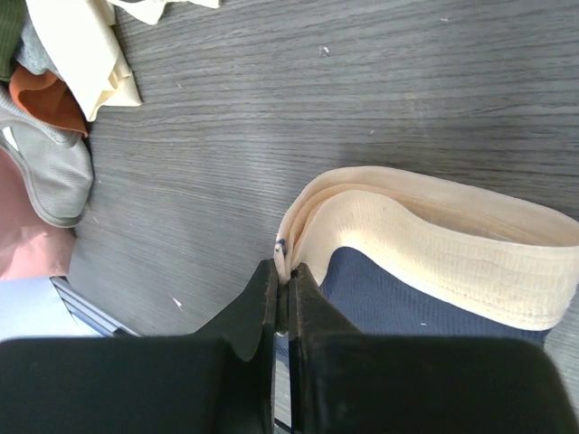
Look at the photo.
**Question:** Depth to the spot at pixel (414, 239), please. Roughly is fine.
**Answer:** 14 centimetres.

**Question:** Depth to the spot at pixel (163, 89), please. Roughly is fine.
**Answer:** 22 centimetres.

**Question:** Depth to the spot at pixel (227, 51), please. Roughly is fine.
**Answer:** 18 centimetres.

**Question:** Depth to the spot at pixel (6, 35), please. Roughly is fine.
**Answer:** 21 centimetres.

